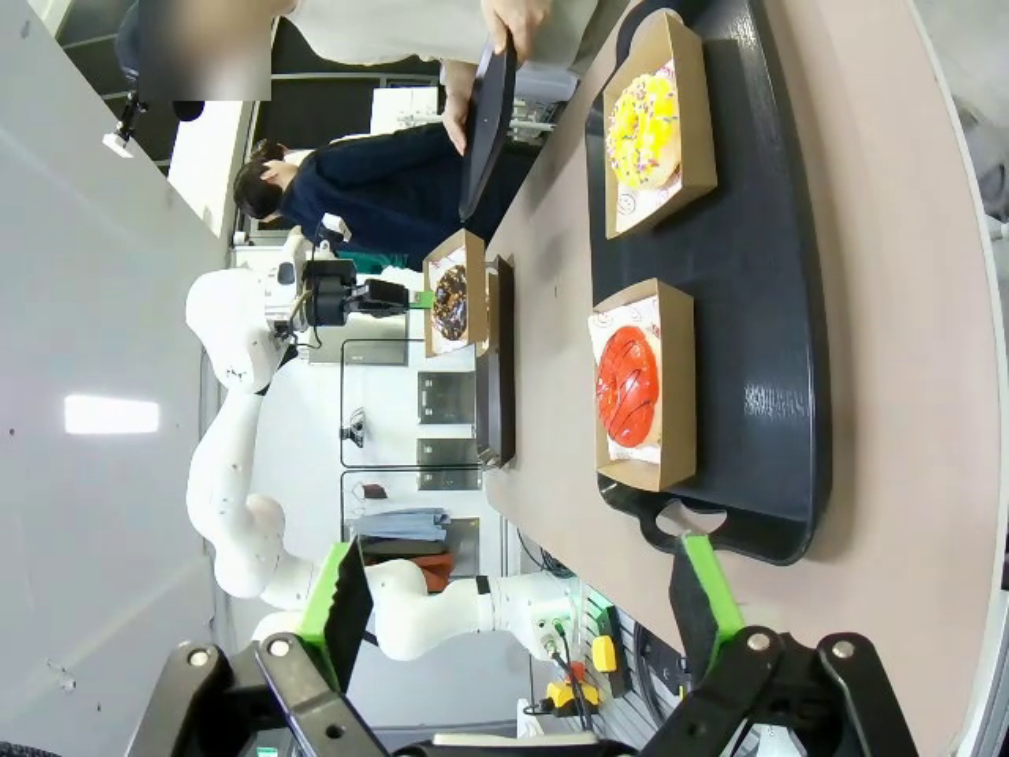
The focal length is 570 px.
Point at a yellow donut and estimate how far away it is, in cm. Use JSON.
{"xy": [642, 134], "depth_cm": 37.6}
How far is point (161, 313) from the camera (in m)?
2.923
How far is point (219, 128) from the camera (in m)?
3.592
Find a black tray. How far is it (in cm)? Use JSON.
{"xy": [737, 248], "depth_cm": 32.7}
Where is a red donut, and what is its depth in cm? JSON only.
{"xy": [628, 371], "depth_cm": 40.8}
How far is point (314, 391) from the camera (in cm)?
417.5
